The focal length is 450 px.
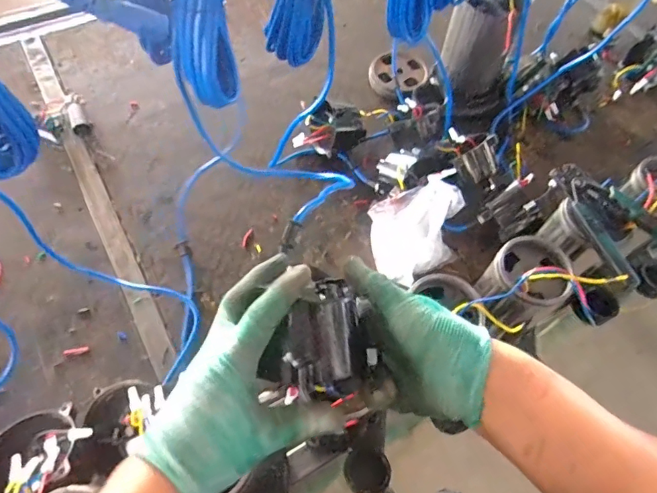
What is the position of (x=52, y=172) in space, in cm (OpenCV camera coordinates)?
(-47.1, -12.5, 78.0)

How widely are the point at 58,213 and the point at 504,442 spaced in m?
0.736

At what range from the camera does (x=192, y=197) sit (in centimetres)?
73.3

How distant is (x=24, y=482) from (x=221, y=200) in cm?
44.2

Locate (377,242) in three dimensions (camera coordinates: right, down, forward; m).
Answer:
(0.078, -0.007, 0.719)

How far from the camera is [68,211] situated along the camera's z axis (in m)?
0.750

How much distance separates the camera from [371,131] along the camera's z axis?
0.794m

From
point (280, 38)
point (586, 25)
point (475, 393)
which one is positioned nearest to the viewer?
point (475, 393)

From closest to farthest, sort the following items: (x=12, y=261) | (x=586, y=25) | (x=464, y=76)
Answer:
(x=12, y=261) < (x=464, y=76) < (x=586, y=25)

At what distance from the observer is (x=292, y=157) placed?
0.804m

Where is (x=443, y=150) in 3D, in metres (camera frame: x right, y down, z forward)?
(0.192, -0.161, 0.757)

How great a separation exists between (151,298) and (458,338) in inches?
19.82

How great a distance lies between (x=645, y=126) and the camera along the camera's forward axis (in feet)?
2.819

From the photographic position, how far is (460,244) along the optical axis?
2.382 feet

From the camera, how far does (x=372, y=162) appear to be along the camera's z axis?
80.3 centimetres

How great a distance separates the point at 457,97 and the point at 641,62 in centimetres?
40.8

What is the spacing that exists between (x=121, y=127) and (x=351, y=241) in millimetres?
471

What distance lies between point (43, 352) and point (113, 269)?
0.146m

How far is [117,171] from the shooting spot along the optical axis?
0.788 metres

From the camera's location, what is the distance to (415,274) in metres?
0.703

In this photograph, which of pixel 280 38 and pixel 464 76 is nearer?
pixel 280 38

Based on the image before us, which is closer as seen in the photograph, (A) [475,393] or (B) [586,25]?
(A) [475,393]

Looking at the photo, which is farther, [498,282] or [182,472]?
[498,282]
